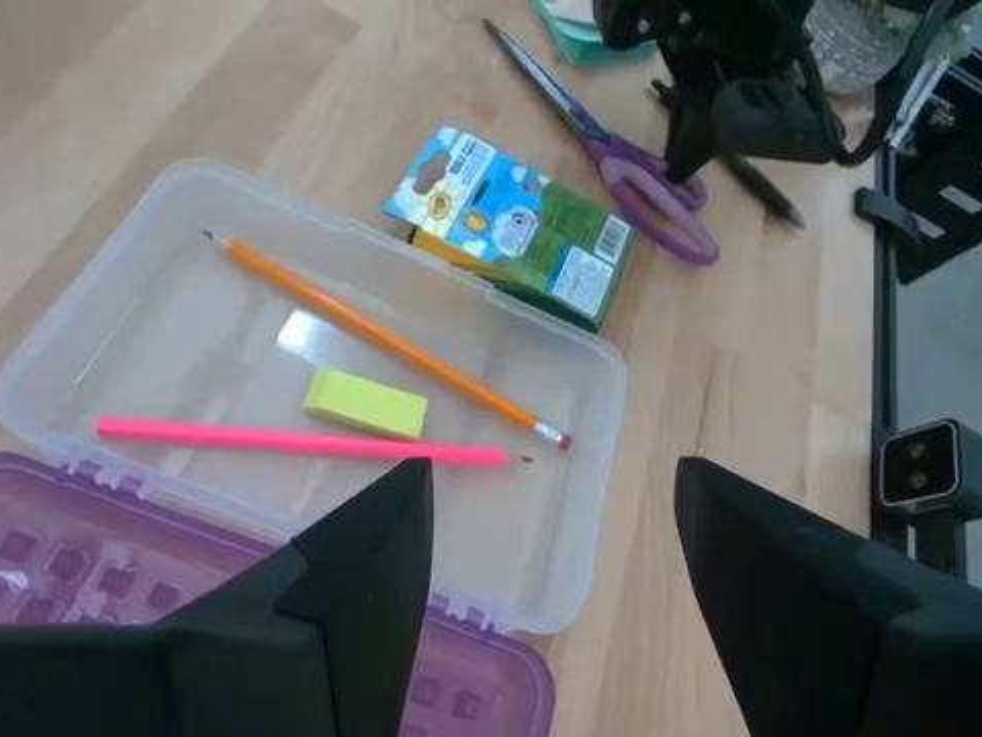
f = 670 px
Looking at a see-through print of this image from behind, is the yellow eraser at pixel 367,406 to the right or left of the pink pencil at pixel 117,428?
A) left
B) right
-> A)
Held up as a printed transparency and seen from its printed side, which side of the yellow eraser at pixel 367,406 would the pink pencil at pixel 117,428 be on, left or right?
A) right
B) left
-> B)
